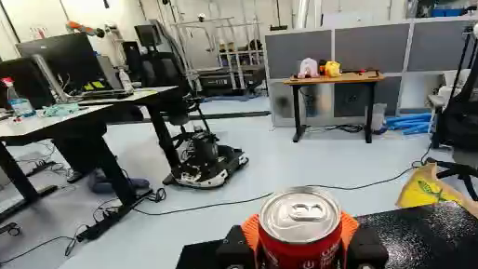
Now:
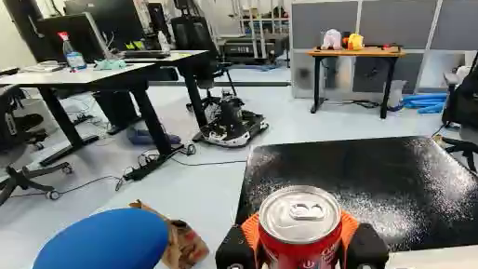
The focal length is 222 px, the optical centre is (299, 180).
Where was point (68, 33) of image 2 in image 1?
[12, 78]
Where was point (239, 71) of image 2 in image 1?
[217, 102]
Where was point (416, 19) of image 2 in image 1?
[390, 43]
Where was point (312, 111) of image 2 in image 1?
[294, 140]
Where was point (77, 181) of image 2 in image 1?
[24, 245]
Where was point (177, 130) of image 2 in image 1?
[146, 172]
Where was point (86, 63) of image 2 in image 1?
[34, 110]
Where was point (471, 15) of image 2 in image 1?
[446, 36]
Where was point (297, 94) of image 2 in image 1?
[277, 123]
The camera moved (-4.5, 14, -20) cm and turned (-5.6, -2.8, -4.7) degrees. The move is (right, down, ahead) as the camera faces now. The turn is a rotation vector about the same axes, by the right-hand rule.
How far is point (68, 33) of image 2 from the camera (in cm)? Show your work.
Same point in image 1: (12, 78)
Lens distortion: too large to triangulate
Depth by eye ≈ 145.1 cm
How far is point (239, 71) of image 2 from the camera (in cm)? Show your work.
Same point in image 1: (217, 102)
Lens distortion: small
Corrected for the turn = (217, 102) rotated by (5.6, 2.8, 4.7) degrees = (234, 72)
Shift in x = 234 - 239 = -5 px, too small to triangulate
Depth by eye ≈ 482.4 cm
